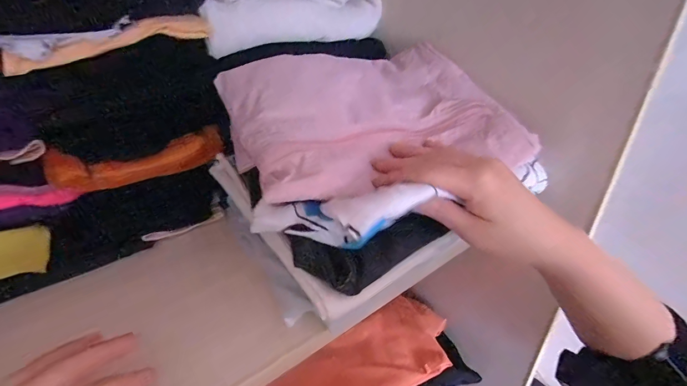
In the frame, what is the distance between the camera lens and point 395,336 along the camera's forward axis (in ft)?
1.700

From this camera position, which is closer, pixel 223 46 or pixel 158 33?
pixel 158 33

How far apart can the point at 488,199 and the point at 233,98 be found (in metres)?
0.262

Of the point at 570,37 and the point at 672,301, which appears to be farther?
the point at 672,301

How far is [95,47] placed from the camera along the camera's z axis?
32.0cm

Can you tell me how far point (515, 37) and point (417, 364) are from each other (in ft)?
1.864

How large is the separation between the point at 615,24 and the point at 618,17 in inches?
0.41

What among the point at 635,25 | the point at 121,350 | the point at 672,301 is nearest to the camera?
the point at 121,350

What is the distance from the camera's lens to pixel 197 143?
0.399 metres

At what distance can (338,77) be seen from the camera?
39.8 centimetres

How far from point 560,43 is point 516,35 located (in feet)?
0.301

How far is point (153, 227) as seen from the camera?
1.350 feet

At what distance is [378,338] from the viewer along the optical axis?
0.517 meters

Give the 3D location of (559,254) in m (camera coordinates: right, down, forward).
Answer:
(0.171, 0.049, 0.271)

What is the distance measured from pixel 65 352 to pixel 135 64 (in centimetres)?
26.8

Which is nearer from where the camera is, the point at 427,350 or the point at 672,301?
the point at 427,350

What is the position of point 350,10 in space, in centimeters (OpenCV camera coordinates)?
(1.0, -25.8, 48.3)

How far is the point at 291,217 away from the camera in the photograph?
279mm

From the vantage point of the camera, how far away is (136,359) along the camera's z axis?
9.13 inches

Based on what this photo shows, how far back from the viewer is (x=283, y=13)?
439 millimetres

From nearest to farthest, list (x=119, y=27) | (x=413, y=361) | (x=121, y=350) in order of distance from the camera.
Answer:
(x=121, y=350)
(x=119, y=27)
(x=413, y=361)

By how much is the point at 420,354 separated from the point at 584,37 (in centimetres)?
50.7

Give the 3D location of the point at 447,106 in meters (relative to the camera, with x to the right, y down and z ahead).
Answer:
(0.120, -0.099, 0.395)
